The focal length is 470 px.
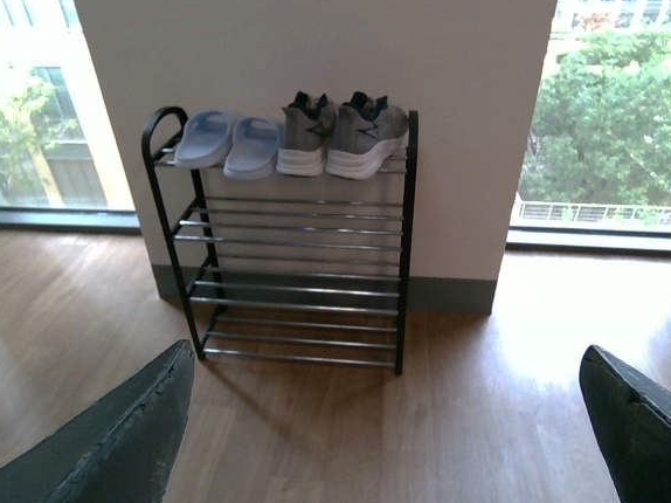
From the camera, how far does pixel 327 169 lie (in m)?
0.829

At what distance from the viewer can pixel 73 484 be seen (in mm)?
62

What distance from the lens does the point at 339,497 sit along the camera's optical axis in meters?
0.819

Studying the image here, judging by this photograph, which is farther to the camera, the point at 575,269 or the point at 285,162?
the point at 575,269

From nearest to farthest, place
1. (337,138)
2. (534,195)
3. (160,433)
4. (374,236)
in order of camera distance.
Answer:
(160,433), (337,138), (374,236), (534,195)

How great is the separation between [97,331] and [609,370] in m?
1.328

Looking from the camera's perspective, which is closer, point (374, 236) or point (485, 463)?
point (485, 463)

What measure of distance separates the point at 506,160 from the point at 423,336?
45.7cm

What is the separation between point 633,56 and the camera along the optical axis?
116.2 centimetres

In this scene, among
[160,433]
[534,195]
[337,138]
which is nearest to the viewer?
[160,433]

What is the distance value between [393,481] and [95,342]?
2.686 ft

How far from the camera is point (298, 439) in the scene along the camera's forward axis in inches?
36.28

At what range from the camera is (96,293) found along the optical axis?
1.350 meters

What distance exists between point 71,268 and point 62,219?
11.06 inches

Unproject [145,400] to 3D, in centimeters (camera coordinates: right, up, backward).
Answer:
(-3.2, -2.5, -7.9)

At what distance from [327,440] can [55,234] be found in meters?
1.251

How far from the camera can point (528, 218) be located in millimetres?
1472

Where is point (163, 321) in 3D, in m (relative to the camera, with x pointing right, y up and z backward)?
(-0.456, -0.184, -1.242)

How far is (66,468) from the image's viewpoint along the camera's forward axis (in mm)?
64

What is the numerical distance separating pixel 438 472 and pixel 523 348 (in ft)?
1.300

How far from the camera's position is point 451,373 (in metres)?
1.038

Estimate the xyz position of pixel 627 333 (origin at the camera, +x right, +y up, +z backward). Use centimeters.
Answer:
(72.0, -20.4, -111.8)

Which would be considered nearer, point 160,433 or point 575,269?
point 160,433
